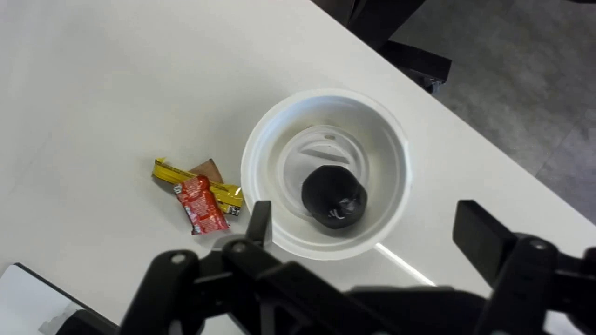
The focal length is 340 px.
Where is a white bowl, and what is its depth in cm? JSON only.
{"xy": [340, 108], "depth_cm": 31.0}
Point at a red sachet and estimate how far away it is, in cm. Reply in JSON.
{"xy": [197, 200], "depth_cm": 32.9}
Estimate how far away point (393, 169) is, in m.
0.314
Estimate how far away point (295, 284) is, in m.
0.089
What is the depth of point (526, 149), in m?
1.245
